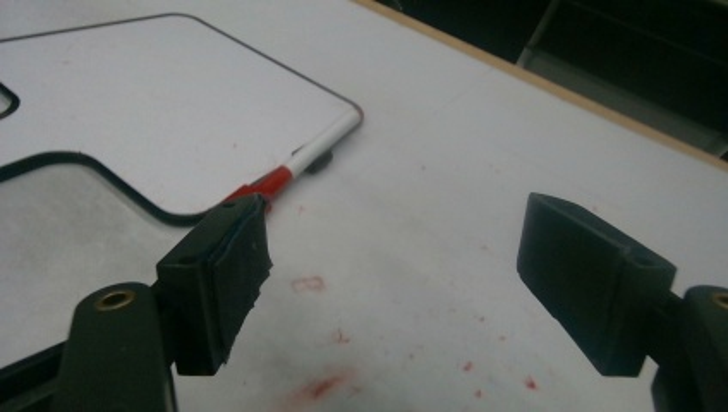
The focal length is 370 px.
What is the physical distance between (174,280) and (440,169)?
0.204m

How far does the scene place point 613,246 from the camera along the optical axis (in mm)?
73

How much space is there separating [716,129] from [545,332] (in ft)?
5.371

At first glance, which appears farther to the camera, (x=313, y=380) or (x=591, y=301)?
(x=313, y=380)

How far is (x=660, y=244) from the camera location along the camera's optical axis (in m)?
0.242

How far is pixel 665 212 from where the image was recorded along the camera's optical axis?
0.271 m

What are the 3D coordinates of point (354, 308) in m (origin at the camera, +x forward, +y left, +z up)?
(0.161, 0.003, -0.044)

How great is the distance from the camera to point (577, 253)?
0.268 ft

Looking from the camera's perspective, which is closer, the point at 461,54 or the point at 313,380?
the point at 313,380

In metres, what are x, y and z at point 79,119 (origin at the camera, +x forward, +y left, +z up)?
(0.201, 0.154, 0.048)

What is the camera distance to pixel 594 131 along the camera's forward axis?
345mm

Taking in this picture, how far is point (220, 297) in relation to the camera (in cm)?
7.2

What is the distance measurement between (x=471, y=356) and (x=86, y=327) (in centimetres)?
13.9

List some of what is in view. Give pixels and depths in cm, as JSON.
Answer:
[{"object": "whiteboard", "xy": [157, 112], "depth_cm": 21.9}, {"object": "red-capped white marker", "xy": [296, 167], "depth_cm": 20.9}]

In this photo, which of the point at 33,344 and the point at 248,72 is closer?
the point at 33,344

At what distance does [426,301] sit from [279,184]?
0.096 meters

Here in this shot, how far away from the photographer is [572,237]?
83mm

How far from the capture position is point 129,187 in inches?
6.92
